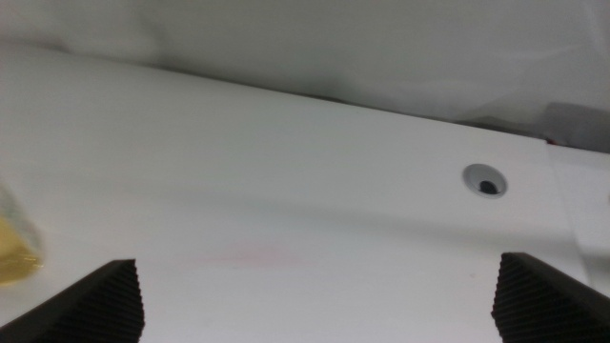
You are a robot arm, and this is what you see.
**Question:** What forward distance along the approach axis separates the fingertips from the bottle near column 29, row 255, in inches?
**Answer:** ~10.1 inches

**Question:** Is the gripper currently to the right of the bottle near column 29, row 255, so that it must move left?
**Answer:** yes

